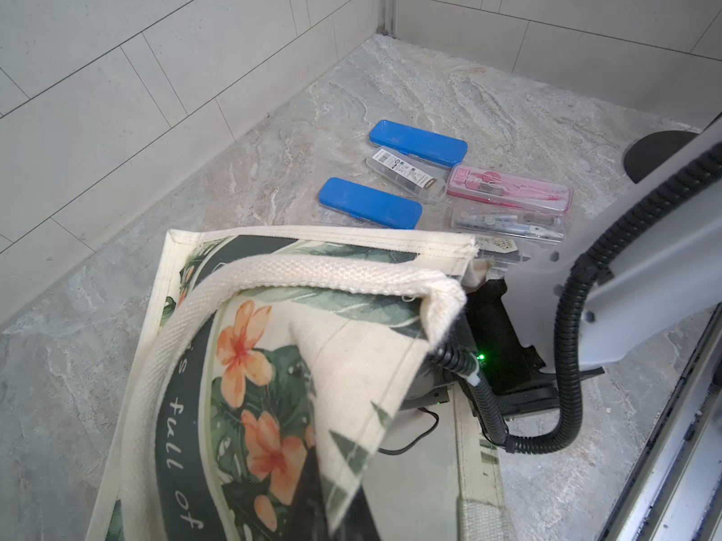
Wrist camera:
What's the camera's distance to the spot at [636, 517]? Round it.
28 centimeters

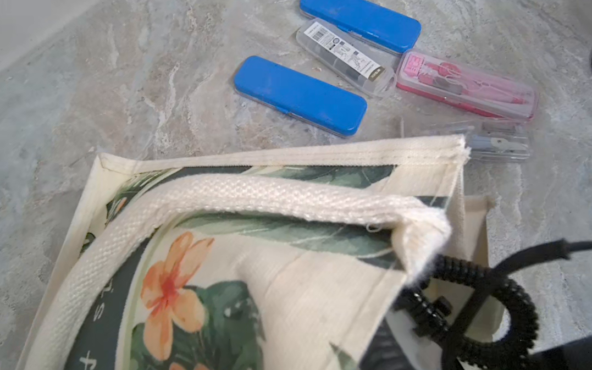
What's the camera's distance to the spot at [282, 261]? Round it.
11 centimeters

